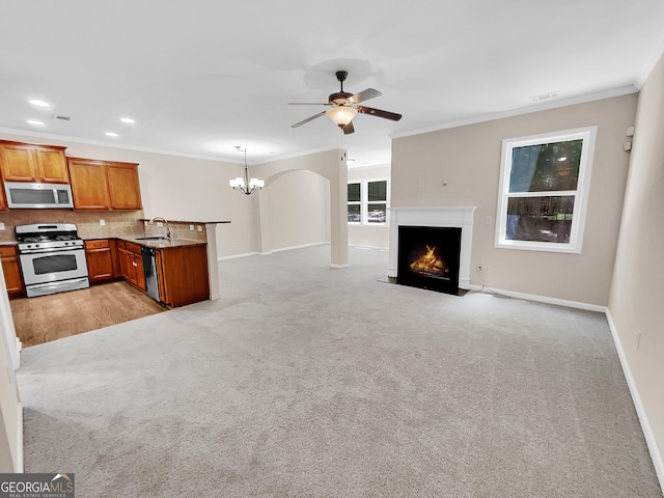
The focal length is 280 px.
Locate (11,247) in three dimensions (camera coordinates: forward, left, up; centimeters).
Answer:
(438, 507, 2)

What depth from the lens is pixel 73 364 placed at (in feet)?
8.46

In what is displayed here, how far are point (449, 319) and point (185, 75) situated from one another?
4108mm

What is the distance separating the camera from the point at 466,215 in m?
4.58

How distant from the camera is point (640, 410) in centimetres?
189

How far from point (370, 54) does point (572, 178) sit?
3388 mm

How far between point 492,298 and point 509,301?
0.23 m

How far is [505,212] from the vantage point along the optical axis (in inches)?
171

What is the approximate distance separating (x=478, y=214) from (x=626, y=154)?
1.75 meters

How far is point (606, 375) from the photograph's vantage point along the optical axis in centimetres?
234

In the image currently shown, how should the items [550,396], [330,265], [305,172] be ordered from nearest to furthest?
1. [550,396]
2. [330,265]
3. [305,172]

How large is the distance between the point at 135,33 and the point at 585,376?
4.65 metres

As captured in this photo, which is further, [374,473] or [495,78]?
[495,78]

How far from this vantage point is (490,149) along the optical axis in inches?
169

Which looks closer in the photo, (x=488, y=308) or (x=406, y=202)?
(x=488, y=308)

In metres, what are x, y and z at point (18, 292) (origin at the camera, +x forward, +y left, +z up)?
(4.50, 5.11, -0.70)

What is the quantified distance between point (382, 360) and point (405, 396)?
512 mm

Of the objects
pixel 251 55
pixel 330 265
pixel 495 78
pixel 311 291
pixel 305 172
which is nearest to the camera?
pixel 251 55

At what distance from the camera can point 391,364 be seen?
253cm

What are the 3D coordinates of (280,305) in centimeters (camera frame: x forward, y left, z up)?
(409, 76, -83)

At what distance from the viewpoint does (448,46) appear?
241 centimetres

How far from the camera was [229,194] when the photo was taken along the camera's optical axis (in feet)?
25.3

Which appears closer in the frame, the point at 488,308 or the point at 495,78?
the point at 495,78
